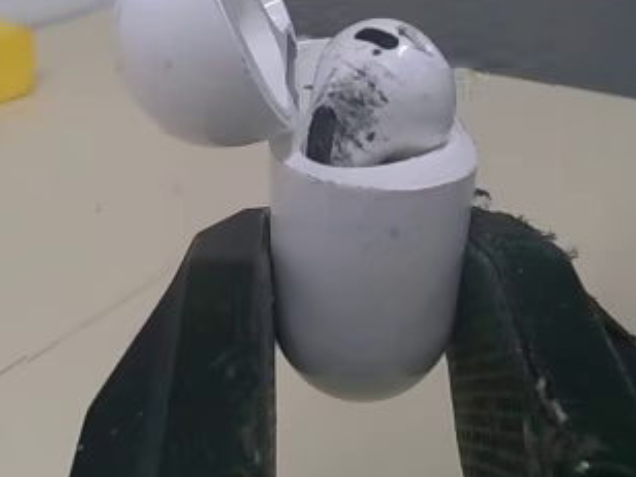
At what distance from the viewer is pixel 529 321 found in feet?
0.230

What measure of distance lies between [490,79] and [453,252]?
20.63 inches

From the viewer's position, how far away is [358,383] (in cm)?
8.4

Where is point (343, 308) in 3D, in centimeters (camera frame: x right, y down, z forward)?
(0.2, 0.7, 7.8)

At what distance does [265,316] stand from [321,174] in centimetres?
1.4

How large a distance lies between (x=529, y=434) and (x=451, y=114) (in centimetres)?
2.9

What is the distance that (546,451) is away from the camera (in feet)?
0.209

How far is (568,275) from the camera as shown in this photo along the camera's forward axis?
7.6 centimetres

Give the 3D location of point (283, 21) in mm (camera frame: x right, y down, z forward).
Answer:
(-3, -21, 77)

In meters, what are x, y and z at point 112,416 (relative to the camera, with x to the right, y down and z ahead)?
(-0.016, 0.014, 0.066)

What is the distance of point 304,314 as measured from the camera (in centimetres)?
8.1

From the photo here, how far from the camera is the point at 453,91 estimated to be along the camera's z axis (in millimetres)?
76

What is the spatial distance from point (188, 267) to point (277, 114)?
18 millimetres

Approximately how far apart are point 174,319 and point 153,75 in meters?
0.021

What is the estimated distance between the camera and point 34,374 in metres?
0.304

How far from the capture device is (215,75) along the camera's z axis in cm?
6.9

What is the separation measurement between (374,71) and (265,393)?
30 mm

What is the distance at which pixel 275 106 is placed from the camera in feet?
0.233
